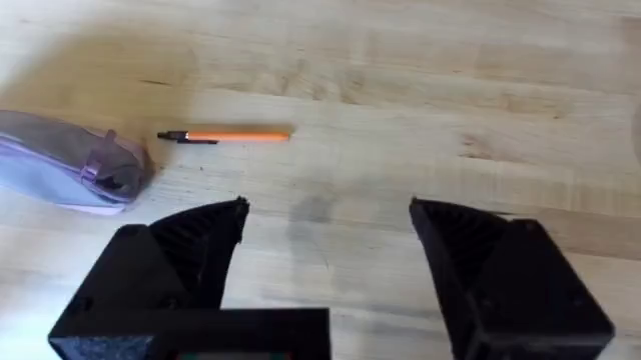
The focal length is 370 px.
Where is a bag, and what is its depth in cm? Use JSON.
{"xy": [72, 165], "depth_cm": 32.9}
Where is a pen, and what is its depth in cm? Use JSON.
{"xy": [183, 136], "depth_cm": 41.1}
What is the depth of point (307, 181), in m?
0.41
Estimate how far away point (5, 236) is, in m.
0.41
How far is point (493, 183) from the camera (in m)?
0.41
